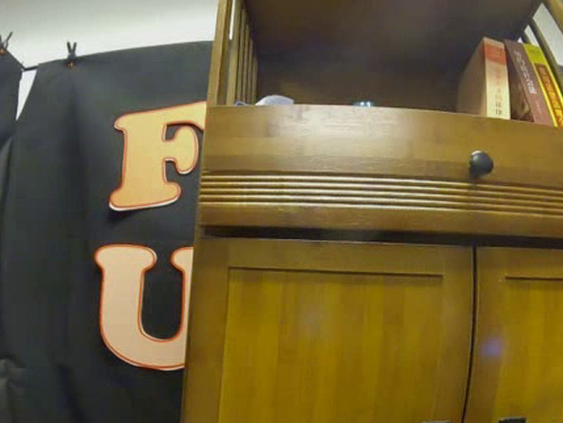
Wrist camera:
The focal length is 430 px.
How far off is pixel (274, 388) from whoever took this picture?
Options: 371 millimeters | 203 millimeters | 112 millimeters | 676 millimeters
371 millimeters
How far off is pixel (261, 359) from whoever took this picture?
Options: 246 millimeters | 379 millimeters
379 millimeters
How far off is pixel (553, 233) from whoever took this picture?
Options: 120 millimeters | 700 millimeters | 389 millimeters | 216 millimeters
389 millimeters
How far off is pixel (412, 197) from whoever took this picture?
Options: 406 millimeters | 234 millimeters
406 millimeters
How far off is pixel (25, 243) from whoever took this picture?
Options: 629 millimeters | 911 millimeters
911 millimeters
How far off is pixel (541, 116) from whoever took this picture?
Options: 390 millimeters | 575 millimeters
575 millimeters
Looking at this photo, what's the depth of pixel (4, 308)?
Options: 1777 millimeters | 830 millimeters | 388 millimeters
830 millimeters
